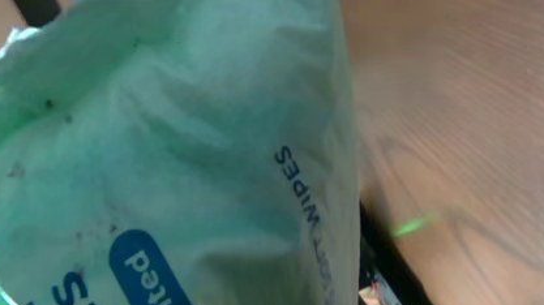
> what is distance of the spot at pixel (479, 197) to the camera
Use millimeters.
Close to 279 mm.
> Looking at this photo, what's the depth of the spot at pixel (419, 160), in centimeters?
35.3 cm from the camera.
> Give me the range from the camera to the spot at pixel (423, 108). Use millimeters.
It's about 312 mm away.
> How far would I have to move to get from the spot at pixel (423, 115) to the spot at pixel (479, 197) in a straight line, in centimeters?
About 7.3 cm.
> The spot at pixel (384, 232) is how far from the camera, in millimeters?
I'd estimate 538 mm.
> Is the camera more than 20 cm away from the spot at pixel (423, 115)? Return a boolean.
true
